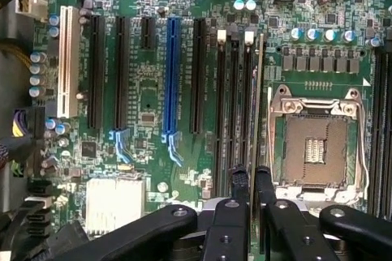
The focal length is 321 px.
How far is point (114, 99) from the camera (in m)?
0.26
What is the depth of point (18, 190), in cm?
25.6
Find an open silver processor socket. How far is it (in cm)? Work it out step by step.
Pixel: (316, 151)
Edges: (315, 201), (320, 98)
Size in the image = √((320 - 315)² + (201 - 98)²) = 103 px
Physical size ≈ 8.2 cm
Distance from the camera = focal length · physical size / size in the image = 321 · 8.2 / 103 = 25.6 cm
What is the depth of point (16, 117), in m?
0.23
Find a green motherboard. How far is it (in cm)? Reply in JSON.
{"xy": [149, 86], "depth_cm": 25.8}
